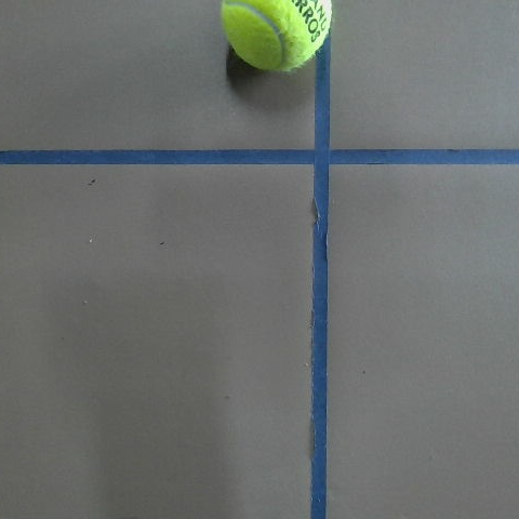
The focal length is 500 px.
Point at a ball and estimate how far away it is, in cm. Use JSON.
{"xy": [275, 35], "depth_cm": 29.2}
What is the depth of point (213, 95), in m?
0.348
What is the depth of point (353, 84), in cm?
34.4
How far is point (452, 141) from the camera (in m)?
0.341
